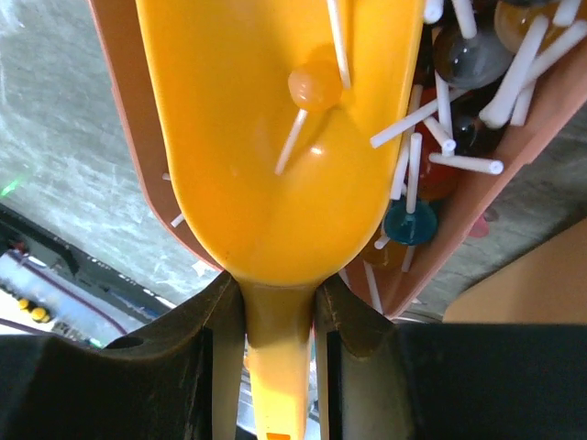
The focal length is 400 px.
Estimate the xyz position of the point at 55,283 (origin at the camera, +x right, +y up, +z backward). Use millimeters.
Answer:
(-319, -85, -534)

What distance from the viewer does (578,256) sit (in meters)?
0.112

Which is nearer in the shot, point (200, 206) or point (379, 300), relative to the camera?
point (200, 206)

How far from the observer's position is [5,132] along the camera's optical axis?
266 mm

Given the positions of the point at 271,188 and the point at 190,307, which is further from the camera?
the point at 271,188

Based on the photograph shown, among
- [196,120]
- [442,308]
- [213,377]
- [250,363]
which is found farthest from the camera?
[442,308]

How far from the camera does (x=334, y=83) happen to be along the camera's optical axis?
0.357ft

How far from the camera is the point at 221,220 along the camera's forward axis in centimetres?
11.9

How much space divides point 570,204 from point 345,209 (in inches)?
2.88

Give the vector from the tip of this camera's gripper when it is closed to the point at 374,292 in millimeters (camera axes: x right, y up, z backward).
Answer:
(35, -10, -2)

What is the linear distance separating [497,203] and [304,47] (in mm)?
85

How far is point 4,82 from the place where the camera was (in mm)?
218

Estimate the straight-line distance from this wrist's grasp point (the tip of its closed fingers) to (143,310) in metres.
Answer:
0.343

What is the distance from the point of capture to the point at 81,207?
1.008 feet

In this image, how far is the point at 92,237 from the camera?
348 mm

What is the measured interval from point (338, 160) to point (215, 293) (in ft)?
0.172

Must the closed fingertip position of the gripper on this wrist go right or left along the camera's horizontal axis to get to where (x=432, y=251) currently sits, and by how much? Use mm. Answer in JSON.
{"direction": "right", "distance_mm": 48}

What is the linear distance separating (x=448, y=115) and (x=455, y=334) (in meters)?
0.080

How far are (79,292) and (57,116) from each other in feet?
1.201

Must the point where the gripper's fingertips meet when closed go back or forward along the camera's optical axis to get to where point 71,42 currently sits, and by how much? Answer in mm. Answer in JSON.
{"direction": "forward", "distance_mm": 21}

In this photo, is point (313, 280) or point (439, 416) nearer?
point (439, 416)

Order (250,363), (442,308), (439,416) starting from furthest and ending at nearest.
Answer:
(442,308) > (250,363) > (439,416)

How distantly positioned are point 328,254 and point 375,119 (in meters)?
0.040

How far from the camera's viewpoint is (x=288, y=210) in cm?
12.5

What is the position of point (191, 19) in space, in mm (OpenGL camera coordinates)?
(-24, 47, -93)

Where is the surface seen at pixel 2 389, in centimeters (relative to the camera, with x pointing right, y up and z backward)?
(-2.3, -1.3, -3.2)

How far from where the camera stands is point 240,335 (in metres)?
0.120
